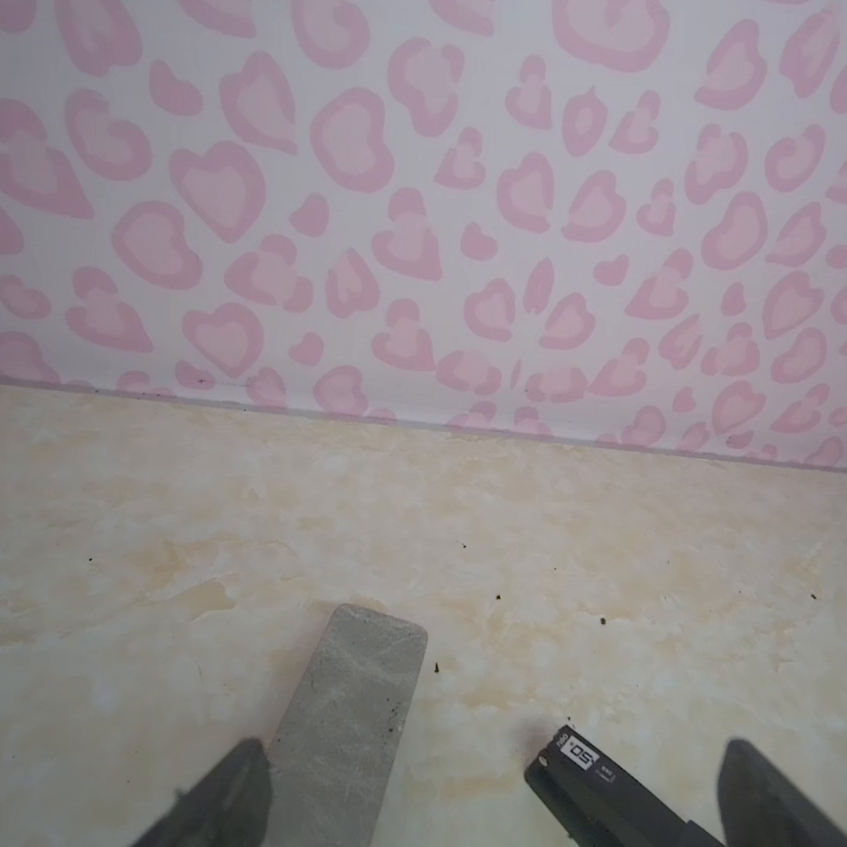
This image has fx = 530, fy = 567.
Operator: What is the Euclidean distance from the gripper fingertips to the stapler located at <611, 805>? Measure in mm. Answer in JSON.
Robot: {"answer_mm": 249}
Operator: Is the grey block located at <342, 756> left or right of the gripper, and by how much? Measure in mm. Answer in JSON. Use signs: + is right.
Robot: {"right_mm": -77}
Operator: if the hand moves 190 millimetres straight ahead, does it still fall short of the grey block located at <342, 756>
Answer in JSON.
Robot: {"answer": false}
